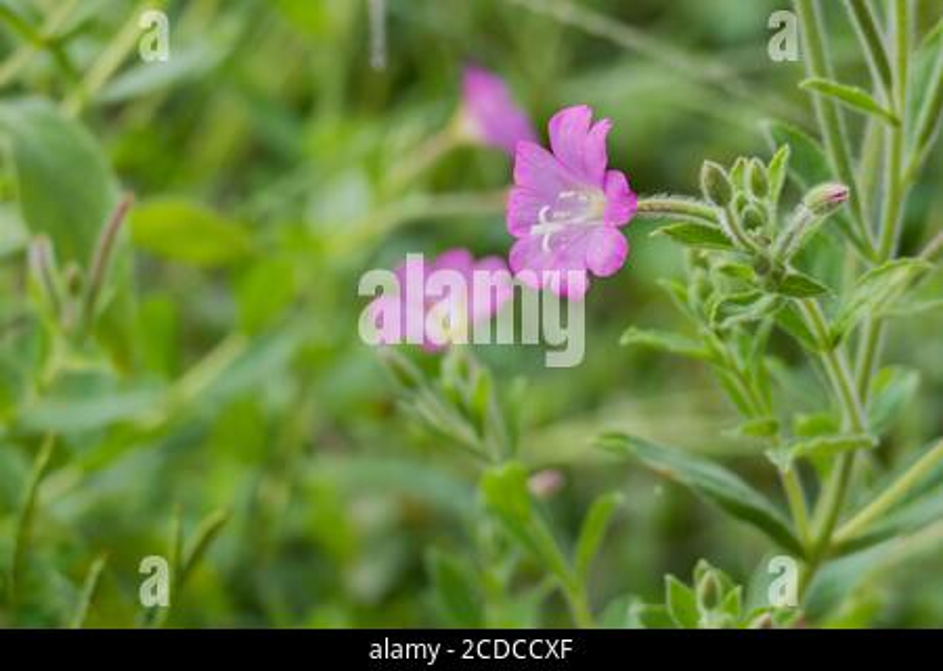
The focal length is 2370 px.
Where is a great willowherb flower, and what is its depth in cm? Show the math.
Position in the image: (568, 206)
Opposite edges: (560, 294), (579, 105)
Apparent size = sqrt((579 - 560)**2 + (294 - 105)**2) = 190 px
True size ~ 2.4 cm
Distance = focal length * true size / apparent size = 2370 * 2.4 / 190 = 29.9 cm
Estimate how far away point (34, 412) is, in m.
0.381
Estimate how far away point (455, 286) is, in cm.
36.2
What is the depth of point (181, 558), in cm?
34.8
